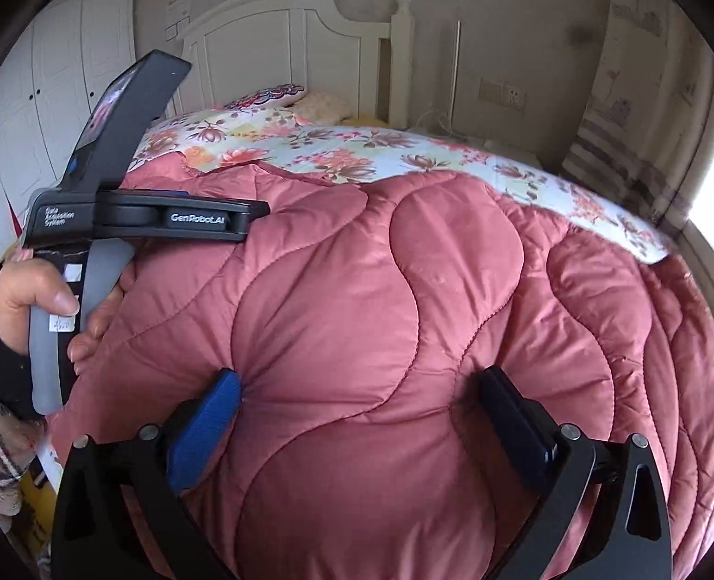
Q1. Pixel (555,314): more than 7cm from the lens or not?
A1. Yes

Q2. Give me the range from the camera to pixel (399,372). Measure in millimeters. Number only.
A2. 102

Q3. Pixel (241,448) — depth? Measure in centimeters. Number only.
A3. 8.8

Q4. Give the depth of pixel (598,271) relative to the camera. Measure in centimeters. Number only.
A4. 12.4

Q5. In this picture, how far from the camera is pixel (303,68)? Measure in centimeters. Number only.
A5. 94.8

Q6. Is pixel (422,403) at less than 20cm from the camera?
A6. Yes

